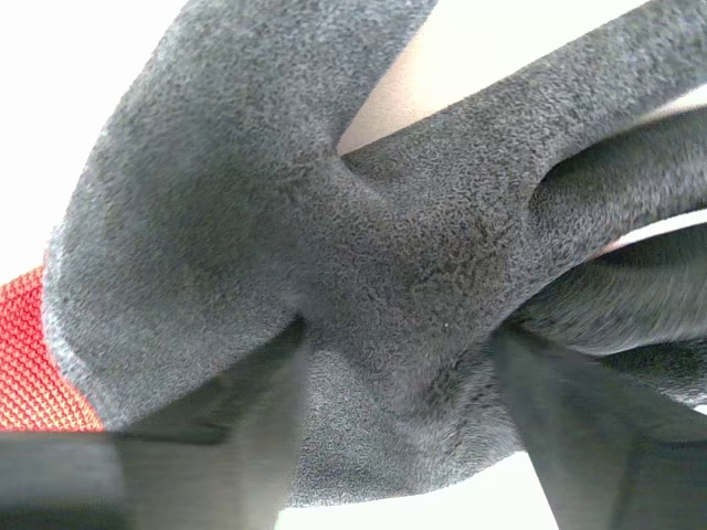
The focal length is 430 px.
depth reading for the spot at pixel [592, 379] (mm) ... 72
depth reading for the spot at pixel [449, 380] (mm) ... 109
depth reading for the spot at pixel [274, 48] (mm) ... 86
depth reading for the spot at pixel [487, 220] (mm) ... 95
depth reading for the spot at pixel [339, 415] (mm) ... 114
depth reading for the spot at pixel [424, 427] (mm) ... 112
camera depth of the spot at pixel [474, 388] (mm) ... 111
